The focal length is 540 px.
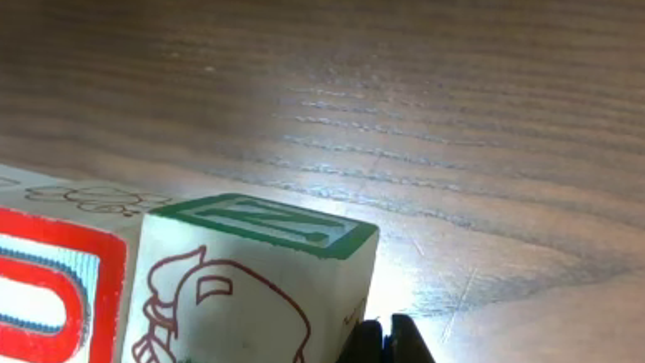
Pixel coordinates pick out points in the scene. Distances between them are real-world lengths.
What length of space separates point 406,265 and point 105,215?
0.136 meters

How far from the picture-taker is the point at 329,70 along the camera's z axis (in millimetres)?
190

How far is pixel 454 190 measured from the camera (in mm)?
192

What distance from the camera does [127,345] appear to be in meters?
0.077

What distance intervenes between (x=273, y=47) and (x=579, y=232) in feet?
0.420

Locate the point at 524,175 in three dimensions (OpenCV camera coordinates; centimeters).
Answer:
(7.2, -0.2, 18.7)

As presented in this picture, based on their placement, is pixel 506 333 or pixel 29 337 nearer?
pixel 29 337

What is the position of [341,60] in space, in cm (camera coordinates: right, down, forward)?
(0.7, -4.2, 18.8)

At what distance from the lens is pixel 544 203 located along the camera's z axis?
0.188m

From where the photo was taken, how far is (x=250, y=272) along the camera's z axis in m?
0.071

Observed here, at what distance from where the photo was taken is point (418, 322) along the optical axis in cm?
20.5

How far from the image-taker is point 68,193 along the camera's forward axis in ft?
0.319

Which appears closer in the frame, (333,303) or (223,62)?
(333,303)

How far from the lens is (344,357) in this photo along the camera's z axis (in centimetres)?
7.8

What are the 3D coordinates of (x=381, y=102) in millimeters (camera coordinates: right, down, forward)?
(21, -28, 189)

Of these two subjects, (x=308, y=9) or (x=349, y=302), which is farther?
(x=308, y=9)

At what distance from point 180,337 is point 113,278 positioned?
12 millimetres

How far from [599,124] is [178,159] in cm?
15.2

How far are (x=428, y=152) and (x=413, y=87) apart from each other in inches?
0.93

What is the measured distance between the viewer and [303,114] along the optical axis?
7.67 inches

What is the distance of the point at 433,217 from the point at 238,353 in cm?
13.4
